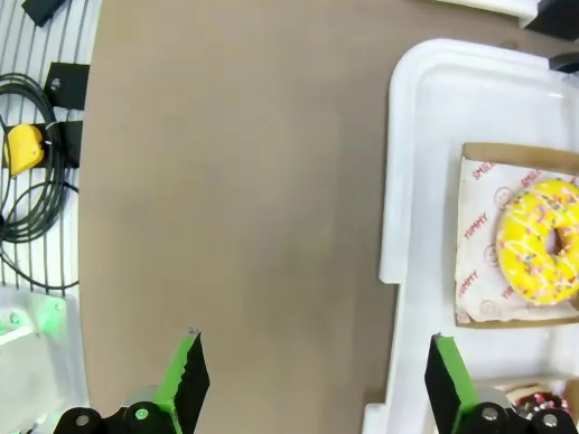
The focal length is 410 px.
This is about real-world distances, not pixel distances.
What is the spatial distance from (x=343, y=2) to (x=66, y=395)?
0.585m

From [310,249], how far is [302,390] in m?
0.119

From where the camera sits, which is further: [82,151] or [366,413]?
[82,151]

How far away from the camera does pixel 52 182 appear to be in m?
0.459

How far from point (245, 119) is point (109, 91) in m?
0.125

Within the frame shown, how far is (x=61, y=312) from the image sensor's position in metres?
0.476

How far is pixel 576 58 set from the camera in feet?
0.718

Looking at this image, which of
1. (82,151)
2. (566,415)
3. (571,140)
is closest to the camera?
(566,415)

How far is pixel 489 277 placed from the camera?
290mm

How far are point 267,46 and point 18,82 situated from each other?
0.377 metres

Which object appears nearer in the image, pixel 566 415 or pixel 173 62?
pixel 566 415

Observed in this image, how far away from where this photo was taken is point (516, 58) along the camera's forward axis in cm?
25.6

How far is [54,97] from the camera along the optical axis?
17.75 inches

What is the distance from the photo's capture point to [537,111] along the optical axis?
277 millimetres

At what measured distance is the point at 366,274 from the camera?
0.303 metres

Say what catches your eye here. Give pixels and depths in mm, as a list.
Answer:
- yellow sprinkled donut [550, 242]: 270 mm

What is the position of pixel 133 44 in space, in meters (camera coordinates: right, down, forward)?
(-0.132, -0.148, 0.308)

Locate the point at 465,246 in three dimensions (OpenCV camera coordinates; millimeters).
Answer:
(134, 22, 289)
